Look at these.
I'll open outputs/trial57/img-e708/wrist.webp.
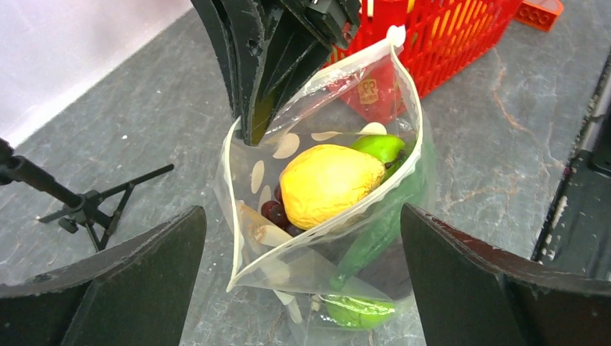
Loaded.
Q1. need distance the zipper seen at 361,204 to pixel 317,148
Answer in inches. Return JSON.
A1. {"estimate_in": 3.7}

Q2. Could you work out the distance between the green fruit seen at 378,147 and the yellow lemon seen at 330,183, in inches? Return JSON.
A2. {"estimate_in": 3.0}

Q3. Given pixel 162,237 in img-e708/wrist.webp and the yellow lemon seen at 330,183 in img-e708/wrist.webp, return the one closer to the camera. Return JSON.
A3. {"estimate": "pixel 162,237 in img-e708/wrist.webp"}

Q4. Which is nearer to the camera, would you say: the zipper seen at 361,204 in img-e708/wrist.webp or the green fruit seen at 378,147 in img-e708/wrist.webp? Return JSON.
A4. {"estimate": "zipper"}

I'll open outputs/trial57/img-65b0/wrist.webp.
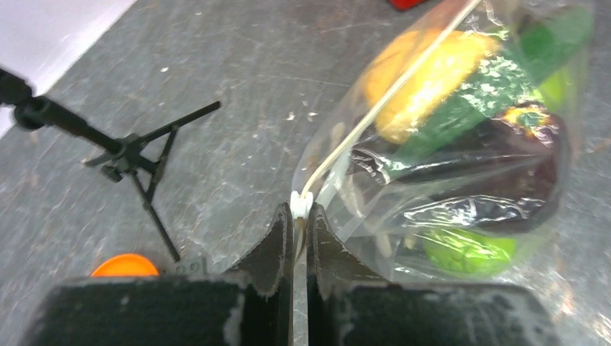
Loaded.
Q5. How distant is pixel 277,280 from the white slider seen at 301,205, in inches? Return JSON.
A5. {"estimate_in": 2.6}

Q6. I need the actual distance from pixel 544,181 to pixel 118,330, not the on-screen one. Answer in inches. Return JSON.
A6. {"estimate_in": 8.4}

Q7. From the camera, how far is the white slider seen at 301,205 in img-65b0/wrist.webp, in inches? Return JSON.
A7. {"estimate_in": 5.4}

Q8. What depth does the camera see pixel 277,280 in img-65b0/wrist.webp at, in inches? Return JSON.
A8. {"estimate_in": 2.9}

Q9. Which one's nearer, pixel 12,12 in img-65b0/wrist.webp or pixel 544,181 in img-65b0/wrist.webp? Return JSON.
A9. {"estimate": "pixel 544,181 in img-65b0/wrist.webp"}

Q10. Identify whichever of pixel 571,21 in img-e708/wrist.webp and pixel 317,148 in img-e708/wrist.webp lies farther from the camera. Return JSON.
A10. {"estimate": "pixel 571,21 in img-e708/wrist.webp"}

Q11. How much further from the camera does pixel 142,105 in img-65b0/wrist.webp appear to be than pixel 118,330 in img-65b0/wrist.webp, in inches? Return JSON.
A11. {"estimate_in": 16.1}

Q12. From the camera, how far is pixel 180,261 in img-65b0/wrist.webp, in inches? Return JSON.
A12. {"estimate_in": 13.9}

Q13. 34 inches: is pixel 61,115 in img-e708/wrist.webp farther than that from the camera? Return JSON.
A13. {"estimate": false}

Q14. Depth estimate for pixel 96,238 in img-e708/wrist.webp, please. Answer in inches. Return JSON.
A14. {"estimate_in": 14.9}

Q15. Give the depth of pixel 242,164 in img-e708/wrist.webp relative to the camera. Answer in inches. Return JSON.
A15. {"estimate_in": 9.2}

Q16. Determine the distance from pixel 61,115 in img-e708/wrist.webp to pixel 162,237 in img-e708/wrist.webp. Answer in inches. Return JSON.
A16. {"estimate_in": 23.4}

